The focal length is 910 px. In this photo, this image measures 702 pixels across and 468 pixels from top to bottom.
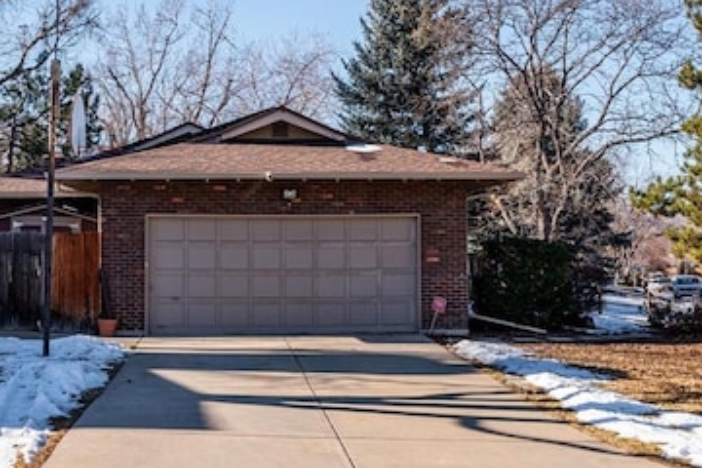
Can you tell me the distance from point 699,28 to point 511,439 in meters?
11.9

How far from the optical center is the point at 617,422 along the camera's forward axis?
348 inches

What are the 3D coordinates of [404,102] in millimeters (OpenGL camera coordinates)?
(1731, 4304, -29883)

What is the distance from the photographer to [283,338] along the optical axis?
14.8 meters

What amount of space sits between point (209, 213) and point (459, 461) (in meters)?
8.86

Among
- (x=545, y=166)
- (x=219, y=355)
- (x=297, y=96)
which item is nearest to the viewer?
(x=219, y=355)

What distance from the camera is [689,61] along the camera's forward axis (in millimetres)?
18308

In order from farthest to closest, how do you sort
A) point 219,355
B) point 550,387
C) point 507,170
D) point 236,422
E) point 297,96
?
1. point 297,96
2. point 507,170
3. point 219,355
4. point 550,387
5. point 236,422

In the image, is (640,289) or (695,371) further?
(640,289)

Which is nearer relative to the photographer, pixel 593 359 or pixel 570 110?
pixel 593 359

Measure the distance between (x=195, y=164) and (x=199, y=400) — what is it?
641 centimetres

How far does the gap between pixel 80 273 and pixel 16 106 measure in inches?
1002

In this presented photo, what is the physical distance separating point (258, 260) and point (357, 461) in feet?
28.1

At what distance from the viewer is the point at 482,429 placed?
851cm

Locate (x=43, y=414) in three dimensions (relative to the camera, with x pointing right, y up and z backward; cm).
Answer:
(-289, -170, -843)

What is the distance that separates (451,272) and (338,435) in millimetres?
8189

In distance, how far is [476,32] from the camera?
85.9 feet

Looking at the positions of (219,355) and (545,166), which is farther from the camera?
(545,166)

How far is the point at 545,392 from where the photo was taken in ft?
34.3

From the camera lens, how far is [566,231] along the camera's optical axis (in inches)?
1340

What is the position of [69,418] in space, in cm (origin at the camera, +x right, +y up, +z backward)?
(-263, -172, -840)

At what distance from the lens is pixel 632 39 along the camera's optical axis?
26.1m

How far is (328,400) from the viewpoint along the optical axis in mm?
9665
